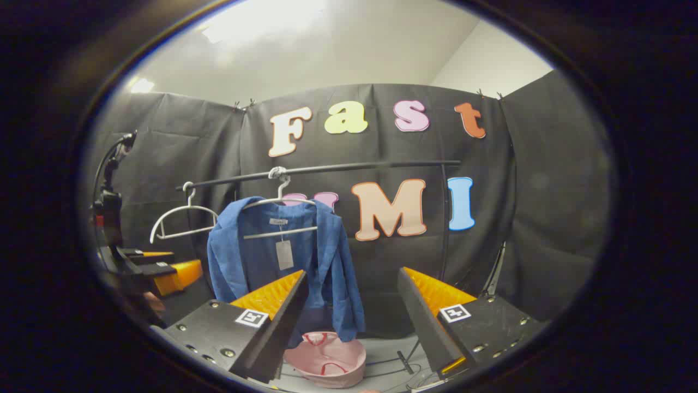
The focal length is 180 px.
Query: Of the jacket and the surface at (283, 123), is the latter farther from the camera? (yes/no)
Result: yes
